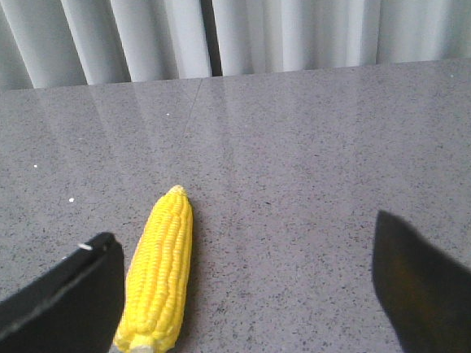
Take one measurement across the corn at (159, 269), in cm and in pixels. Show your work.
True size ≈ 4.7 cm
Opposite edges: (131, 264), (188, 276)
Size in pixels = √((188 − 131)² + (276 − 264)²) = 58 px
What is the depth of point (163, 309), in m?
0.289
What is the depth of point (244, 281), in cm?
35.4
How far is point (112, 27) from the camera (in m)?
0.745
